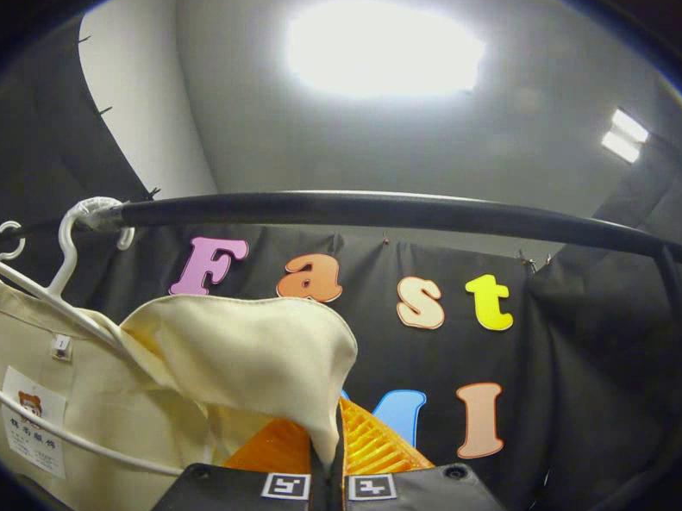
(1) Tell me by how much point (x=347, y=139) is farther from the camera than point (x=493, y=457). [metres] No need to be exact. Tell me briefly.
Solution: 1.3 meters, approximately.
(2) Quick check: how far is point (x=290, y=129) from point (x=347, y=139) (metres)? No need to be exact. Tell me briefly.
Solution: Straight line: 0.4 meters.
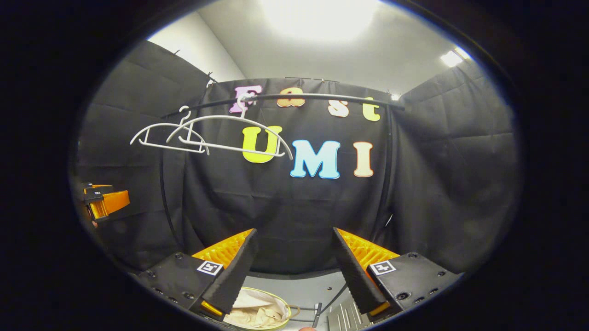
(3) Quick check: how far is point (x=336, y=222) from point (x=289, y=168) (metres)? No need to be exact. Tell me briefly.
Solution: Straight line: 0.5 meters.
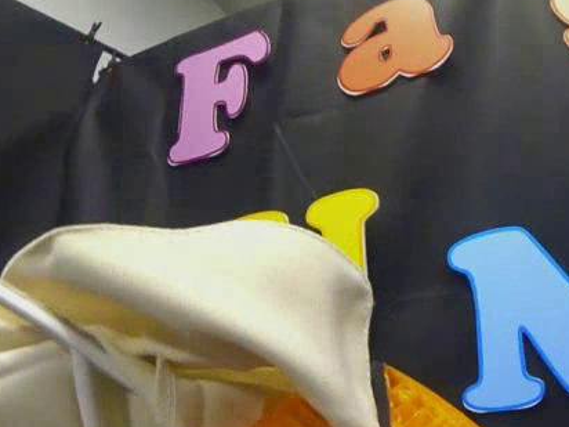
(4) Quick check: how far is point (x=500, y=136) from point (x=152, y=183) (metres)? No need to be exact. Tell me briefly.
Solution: Straight line: 0.7 meters.
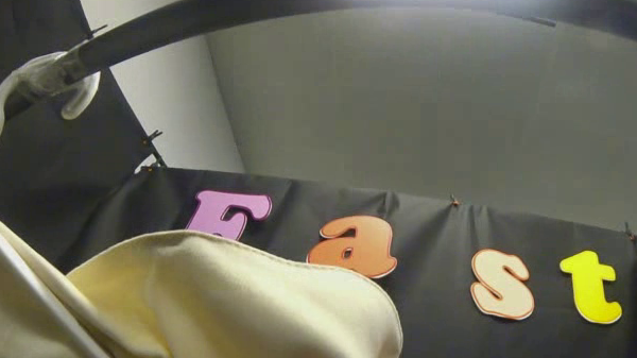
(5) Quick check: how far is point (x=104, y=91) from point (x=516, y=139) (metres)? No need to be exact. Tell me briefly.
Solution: Straight line: 2.0 meters.
